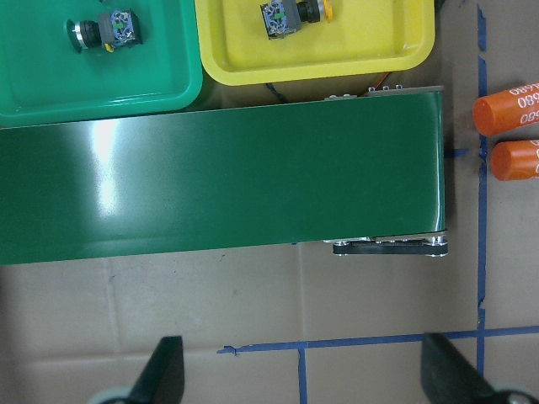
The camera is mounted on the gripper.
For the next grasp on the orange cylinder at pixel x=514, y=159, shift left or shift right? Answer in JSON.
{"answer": "right"}
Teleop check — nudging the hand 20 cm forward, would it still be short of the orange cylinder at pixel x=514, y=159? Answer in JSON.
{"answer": true}
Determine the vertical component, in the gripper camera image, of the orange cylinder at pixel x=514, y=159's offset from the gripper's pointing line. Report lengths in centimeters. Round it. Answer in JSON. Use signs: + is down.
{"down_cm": -8}
